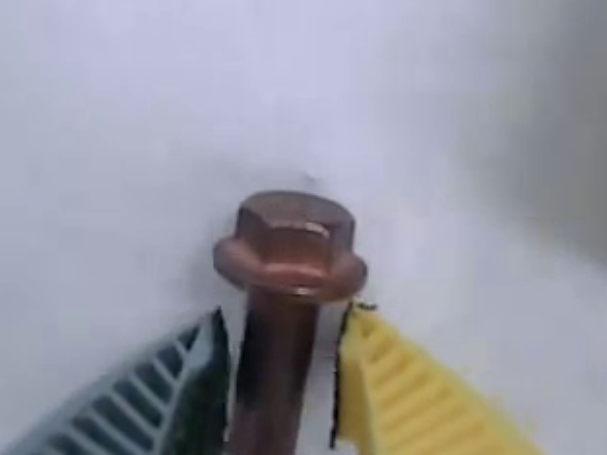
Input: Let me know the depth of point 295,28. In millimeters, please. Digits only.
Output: 123
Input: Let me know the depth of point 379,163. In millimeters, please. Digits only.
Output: 127
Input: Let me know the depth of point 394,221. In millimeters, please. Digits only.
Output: 130
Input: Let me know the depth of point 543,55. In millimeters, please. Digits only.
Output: 122
